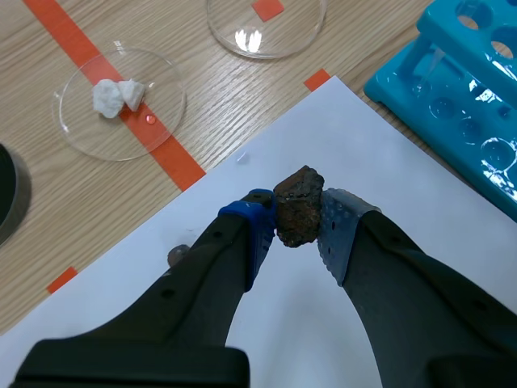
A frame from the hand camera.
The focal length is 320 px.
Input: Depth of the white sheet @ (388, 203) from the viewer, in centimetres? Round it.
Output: approx. 20 cm
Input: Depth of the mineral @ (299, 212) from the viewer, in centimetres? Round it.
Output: approx. 14 cm
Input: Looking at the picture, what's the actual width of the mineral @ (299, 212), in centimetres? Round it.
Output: approx. 2 cm
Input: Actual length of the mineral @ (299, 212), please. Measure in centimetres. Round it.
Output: approx. 4 cm
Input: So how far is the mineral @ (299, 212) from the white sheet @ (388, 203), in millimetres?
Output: approx. 95 mm
